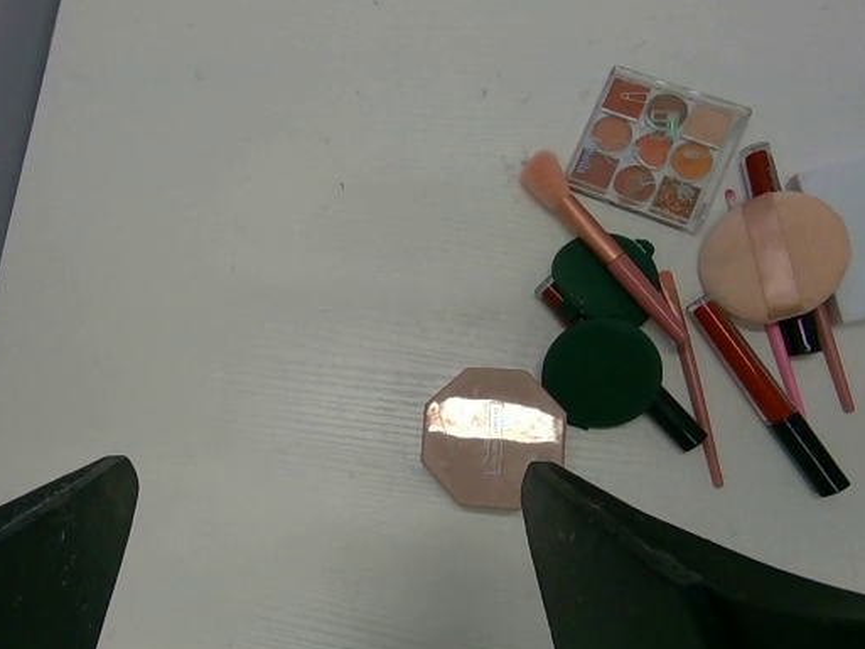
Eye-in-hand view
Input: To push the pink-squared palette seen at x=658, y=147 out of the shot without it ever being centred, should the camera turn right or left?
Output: left
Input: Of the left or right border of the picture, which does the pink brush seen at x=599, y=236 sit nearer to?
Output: right
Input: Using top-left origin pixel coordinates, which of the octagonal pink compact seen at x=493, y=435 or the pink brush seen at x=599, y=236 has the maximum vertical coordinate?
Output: the octagonal pink compact
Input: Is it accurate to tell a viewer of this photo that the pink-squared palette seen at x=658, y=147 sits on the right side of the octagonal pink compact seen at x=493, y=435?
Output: yes
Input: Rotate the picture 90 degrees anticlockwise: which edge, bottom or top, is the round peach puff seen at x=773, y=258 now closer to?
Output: top
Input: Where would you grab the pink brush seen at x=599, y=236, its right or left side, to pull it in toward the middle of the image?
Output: left
